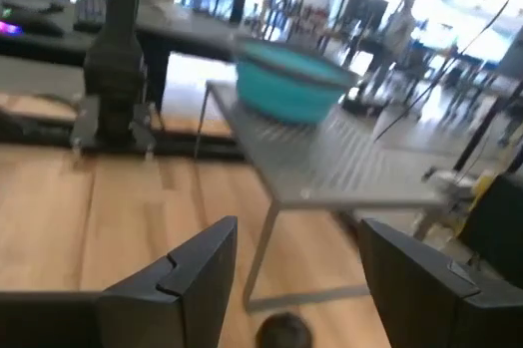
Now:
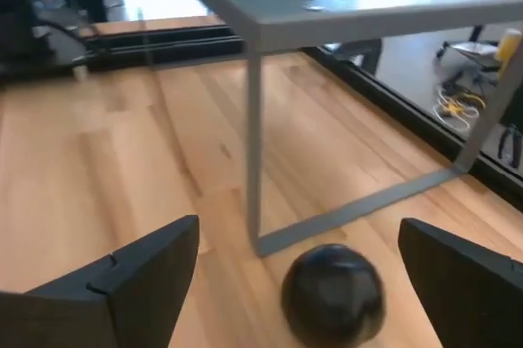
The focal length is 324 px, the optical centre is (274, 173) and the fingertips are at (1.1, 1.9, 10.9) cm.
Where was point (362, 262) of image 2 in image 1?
[305, 326]
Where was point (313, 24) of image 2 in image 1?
[307, 204]
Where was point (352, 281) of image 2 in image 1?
[297, 337]
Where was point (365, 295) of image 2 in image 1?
[302, 345]
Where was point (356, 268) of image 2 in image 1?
[301, 330]
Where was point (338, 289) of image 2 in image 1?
[289, 338]
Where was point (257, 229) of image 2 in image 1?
[250, 293]
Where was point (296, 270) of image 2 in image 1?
[266, 324]
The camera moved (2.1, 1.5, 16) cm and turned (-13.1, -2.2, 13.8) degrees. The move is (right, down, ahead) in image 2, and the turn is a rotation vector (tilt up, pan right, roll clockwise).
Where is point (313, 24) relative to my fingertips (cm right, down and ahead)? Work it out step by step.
In image 1: (307, 204)
Lens distortion: small
With the camera's turn undone = (307, 204) rotated by (13.1, 2.2, -13.8) degrees = (317, 120)
Parallax in y = 120 - 24 = 96 px
Pixels from centre = 120 - 173 = -53 px
Depth = (focal length * move down - pixels from centre * move ahead) / parallax = (324 * 1.5 - (-53) * 16) / 96 = (486 - (-848)) / 96 = 1334 / 96 = 13.9 cm
Right of the camera = (x - centre x) * depth / focal length = (313 - 274) * 13.9 / 324 = 1.7 cm
Down from the camera = (y - centre y) * depth / focal length = (24 - 173) * 13.9 / 324 = -6.4 cm
Offset = (right, down, depth) - fingertips = (1.7, -6.4, 13.9) - (1.1, 1.9, 10.9) = (0.6, -8.3, 3.0) cm
Between the fingers? no
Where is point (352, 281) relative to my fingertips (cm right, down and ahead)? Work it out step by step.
In image 1: (297, 337)
Lens distortion: small
With the camera's turn undone = (297, 337) rotated by (13.1, 2.2, -13.8) degrees = (334, 243)
Parallax in y = 243 - 281 = -38 px
Pixels from centre = 243 - 173 = 70 px
Depth = (focal length * move down - pixels from centre * move ahead) / parallax = (324 * 1.5 - 70 * 16) / (-38) = (486 - 1120) / (-38) = -634 / (-38) = 16.7 cm
Right of the camera = (x - centre x) * depth / focal length = (352 - 274) * 16.7 / 324 = 4.0 cm
Down from the camera = (y - centre y) * depth / focal length = (281 - 173) * 16.7 / 324 = 5.6 cm
Offset = (right, down, depth) - fingertips = (4.0, 5.6, 16.7) - (1.1, 1.9, 10.9) = (2.9, 3.7, 5.8) cm
Between the fingers? no
